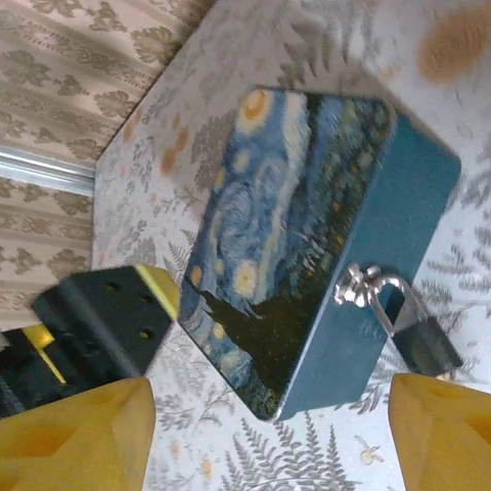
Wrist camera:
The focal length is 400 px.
Q1. Should the robot shift its gripper right or left to close the space between the gripper and the silver hasp at <361, 285>?
[A] left
[B] right
A1. B

Q2. Does the straight-line distance between the gripper's fingertips and the blue swirl-painted tin at <289, 225> exceed 0.3 m?
[A] No
[B] Yes
A2. A

Q3. Which 3D move takes the padlock at <426, 346> to the silver hasp at <361, 285>, stated as camera left/right, up/down and forward/back distances?
[A] right by 0.036 m, up by 0.033 m, back by 0.007 m
[B] left by 0.036 m, down by 0.033 m, back by 0.007 m
[C] left by 0.036 m, up by 0.033 m, back by 0.007 m
[D] right by 0.036 m, down by 0.033 m, back by 0.007 m
A3. C

